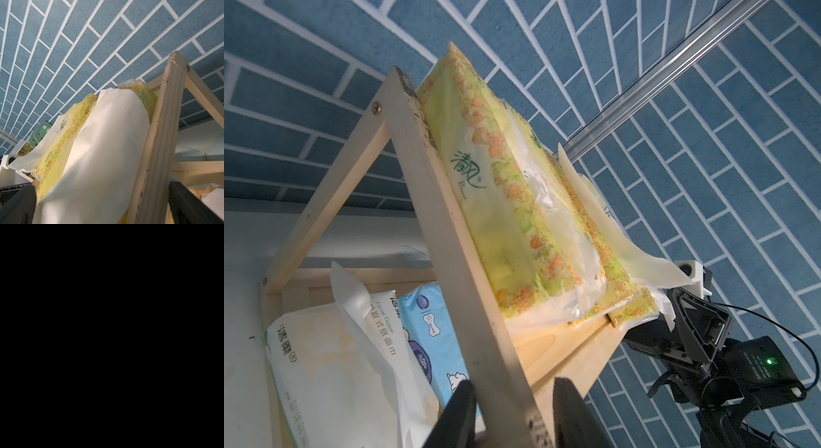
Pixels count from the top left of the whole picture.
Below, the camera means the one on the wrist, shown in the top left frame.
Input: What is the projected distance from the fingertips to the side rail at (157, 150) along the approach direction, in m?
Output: 0.016 metres.
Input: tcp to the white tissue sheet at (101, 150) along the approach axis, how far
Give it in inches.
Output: Looks like 0.6 inches.
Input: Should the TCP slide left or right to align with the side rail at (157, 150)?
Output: Easy: right.
